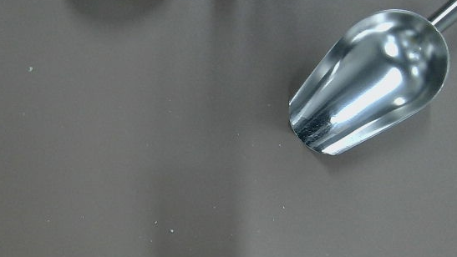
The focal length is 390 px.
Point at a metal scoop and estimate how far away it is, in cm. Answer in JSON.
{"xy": [383, 73], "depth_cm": 35.9}
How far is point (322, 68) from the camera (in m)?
0.37
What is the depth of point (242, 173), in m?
0.40
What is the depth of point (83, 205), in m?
0.42
